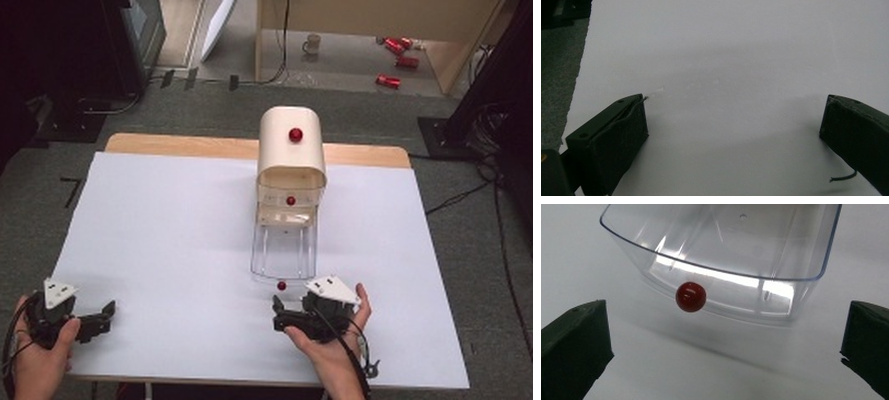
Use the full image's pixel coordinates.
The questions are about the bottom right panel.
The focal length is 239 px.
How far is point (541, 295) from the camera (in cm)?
19.4
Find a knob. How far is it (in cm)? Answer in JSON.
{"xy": [691, 297], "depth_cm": 13.9}
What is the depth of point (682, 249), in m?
0.203
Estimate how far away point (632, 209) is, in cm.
24.0
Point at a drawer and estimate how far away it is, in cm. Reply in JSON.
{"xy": [721, 238], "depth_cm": 20.4}
